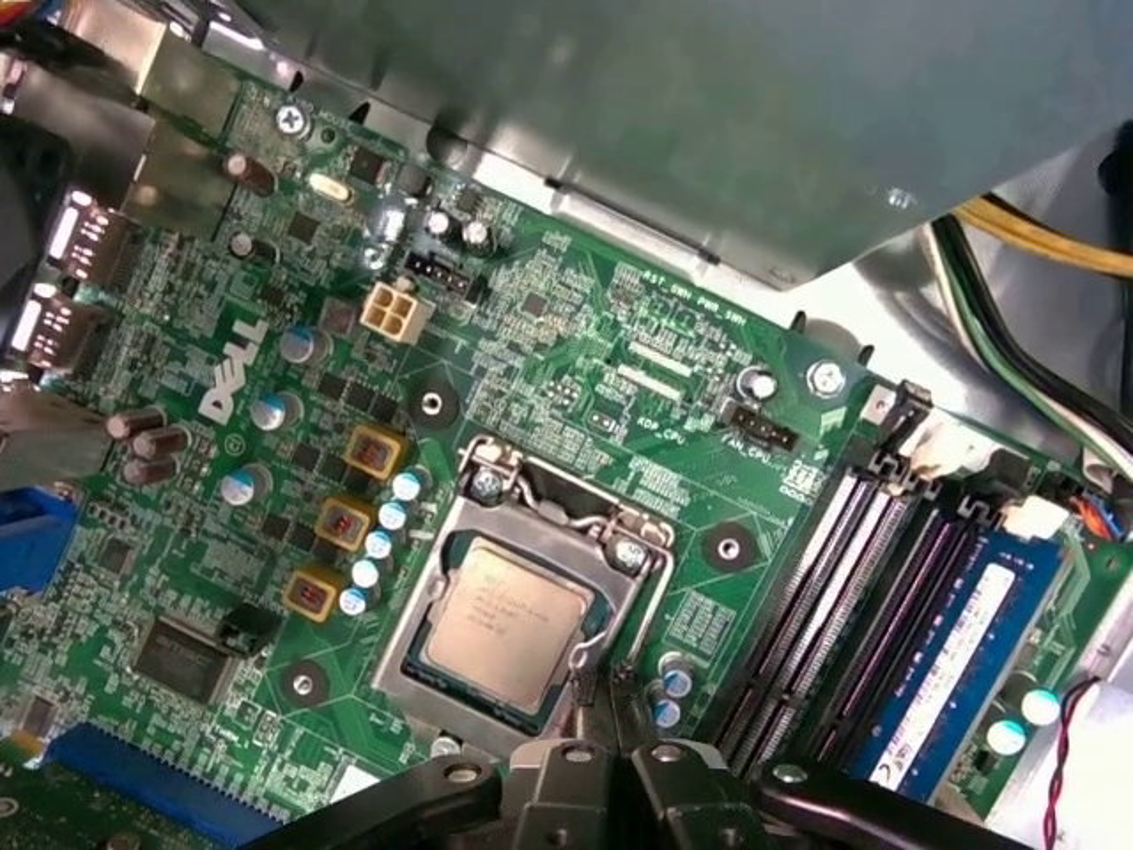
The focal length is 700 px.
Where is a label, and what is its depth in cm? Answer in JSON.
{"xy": [231, 376], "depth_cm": 16.4}
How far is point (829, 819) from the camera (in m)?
0.10
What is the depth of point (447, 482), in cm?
16.1
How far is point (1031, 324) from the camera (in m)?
0.16
